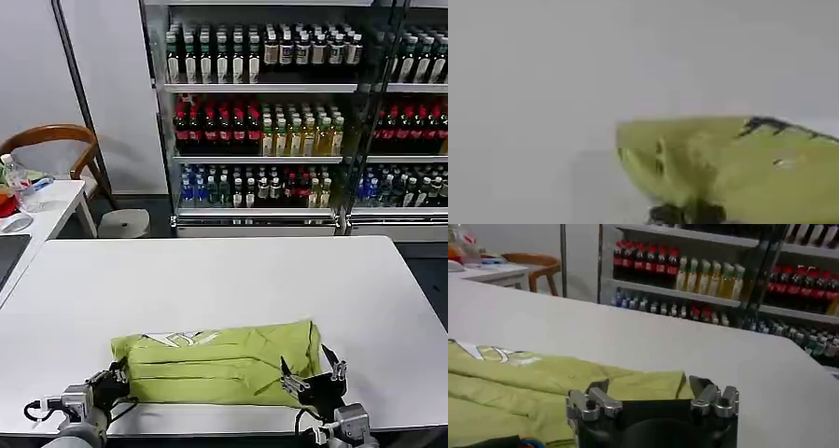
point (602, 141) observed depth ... 28 cm.
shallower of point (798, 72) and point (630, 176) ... Point (630, 176).
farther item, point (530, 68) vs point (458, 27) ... Point (458, 27).
